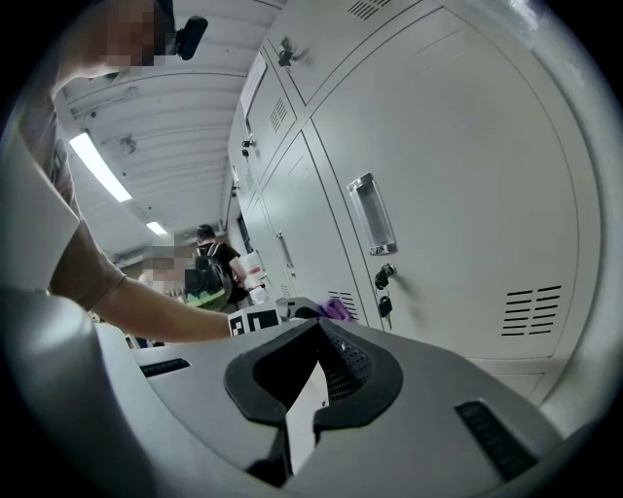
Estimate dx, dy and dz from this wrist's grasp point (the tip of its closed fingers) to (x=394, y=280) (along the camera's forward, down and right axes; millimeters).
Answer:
(77, -7, 112)

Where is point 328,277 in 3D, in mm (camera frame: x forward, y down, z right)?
(295, 63, 23)

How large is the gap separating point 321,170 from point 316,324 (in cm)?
22.3

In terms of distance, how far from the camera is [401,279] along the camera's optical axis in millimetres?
176

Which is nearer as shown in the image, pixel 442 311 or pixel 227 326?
pixel 442 311

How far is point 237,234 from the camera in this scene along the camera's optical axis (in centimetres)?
358.1

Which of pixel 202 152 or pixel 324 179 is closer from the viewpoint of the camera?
pixel 324 179

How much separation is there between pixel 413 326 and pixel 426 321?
0.02 metres

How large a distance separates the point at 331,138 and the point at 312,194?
9.9cm

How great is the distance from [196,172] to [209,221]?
6.904 ft

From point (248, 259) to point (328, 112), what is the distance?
1878 mm

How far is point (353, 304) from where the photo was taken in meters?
0.26

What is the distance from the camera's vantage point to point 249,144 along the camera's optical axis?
40.2cm

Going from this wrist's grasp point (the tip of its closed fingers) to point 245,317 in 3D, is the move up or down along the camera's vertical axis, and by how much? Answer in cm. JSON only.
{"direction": "down", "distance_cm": 4.3}

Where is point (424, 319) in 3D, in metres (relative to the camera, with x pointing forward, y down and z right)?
(0.159, 0.097, 0.143)

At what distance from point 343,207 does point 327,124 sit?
13.4 centimetres

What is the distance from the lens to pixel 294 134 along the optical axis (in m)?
0.25

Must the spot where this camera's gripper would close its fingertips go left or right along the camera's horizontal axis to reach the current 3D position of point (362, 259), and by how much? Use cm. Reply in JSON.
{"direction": "right", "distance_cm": 7.6}

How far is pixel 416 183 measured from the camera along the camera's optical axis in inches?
5.22

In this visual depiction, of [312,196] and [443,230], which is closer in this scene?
[443,230]

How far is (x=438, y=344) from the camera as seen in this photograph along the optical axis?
0.478 feet

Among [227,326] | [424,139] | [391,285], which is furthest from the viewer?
[227,326]

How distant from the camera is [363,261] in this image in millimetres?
216

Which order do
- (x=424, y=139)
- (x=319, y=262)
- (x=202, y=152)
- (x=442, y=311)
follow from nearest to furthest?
(x=424, y=139) → (x=442, y=311) → (x=319, y=262) → (x=202, y=152)

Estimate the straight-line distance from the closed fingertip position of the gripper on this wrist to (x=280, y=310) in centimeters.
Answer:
14.1

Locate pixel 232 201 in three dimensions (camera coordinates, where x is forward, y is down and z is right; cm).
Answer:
(282.2, -96.1, -181.5)

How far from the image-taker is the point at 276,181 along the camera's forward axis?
34.5 centimetres
